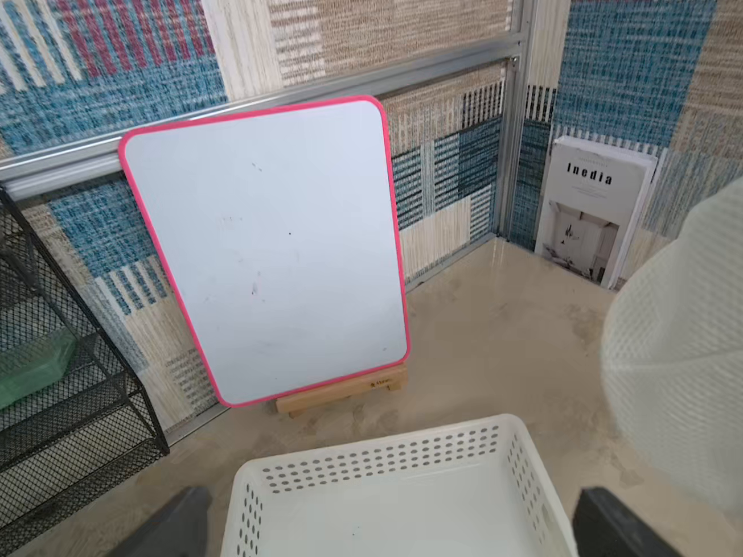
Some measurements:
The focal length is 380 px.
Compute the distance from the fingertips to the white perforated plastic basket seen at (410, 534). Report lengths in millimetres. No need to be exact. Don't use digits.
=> Four hundred twelve millimetres.
